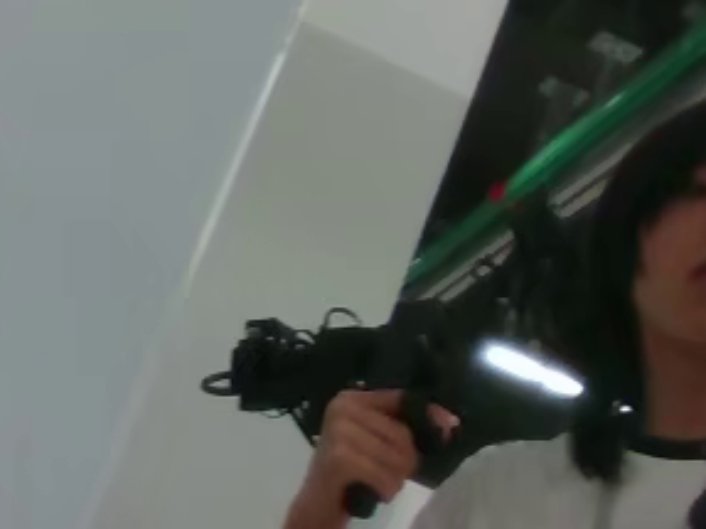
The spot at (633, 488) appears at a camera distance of 118.6 cm.
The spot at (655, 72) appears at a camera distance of 371.3 cm.
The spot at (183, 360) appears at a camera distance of 175.9 cm.
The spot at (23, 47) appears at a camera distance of 80.2 cm.
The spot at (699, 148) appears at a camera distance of 125.6 cm.
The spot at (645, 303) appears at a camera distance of 125.2 cm.
